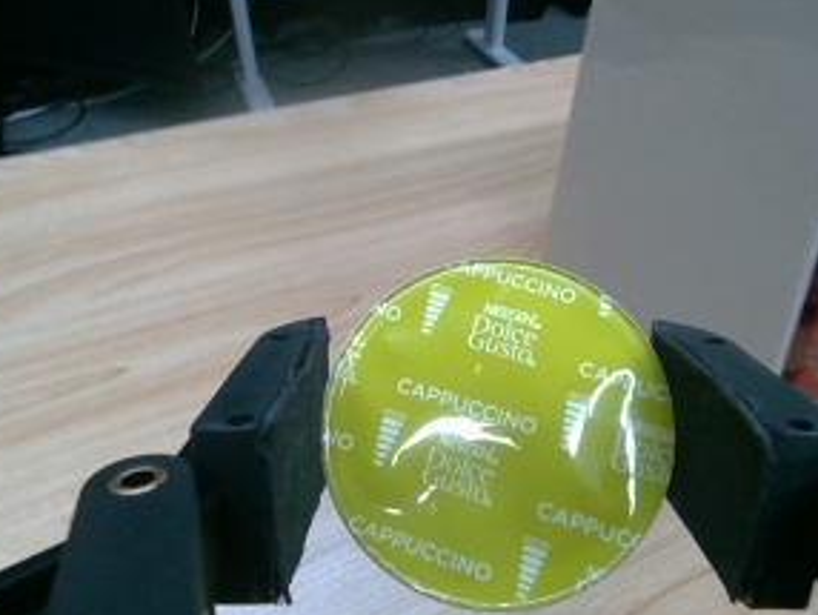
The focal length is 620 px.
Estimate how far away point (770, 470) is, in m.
0.068
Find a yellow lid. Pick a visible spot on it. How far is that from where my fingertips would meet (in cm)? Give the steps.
Where the fingertips would meet: pixel (482, 367), depth ~ 11.2 cm
Yellow lid: pixel (499, 424), depth ~ 8.6 cm
Ahead = object depth - fingertip depth = 8.6 - 11.2 = -2.6 cm
Right of the fingertips ~ 0.0 cm
Down from the fingertips ~ 0.6 cm
Total distance = sqrt(ahead**2 + right**2 + down**2) = sqrt((-2.6)**2 + 0.0**2 + 0.6**2) = 2.7 cm
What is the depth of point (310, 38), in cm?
184.3
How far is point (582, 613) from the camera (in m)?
0.184
